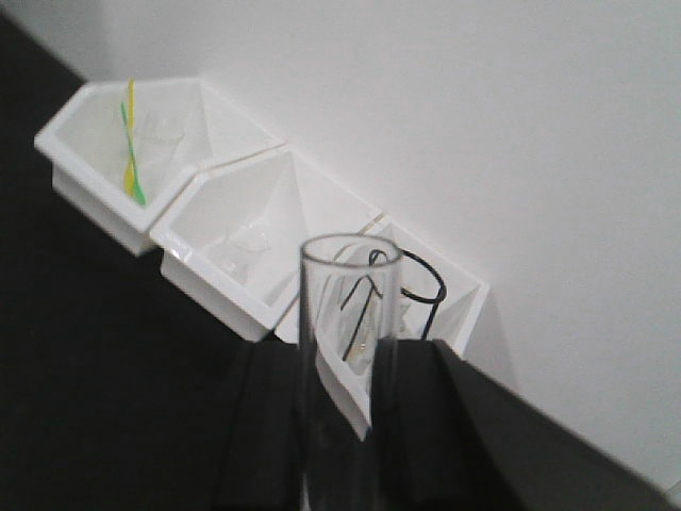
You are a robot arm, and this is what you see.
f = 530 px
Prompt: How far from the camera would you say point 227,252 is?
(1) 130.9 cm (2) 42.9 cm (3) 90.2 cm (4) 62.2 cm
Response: 4

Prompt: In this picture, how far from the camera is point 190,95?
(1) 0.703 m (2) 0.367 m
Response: 1

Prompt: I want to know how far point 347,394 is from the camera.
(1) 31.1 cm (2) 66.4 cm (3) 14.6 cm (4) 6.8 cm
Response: 3

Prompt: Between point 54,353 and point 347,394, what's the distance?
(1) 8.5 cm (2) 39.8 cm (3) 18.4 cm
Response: 2

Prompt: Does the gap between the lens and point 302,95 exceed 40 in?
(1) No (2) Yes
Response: 1

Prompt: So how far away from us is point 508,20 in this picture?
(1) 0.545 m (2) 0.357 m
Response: 1

